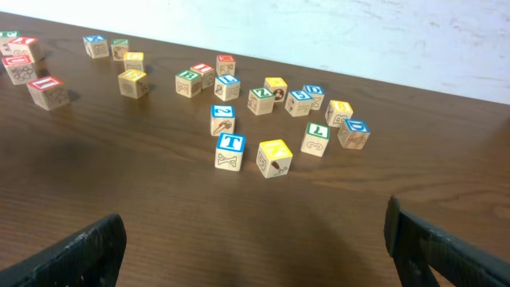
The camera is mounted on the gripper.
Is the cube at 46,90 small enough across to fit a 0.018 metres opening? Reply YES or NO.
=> NO
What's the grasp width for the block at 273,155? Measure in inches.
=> About 1.6 inches.
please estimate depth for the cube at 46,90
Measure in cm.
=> It's about 32.0 centimetres away.
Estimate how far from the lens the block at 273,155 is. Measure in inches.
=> It's roughly 11.2 inches from the lens.
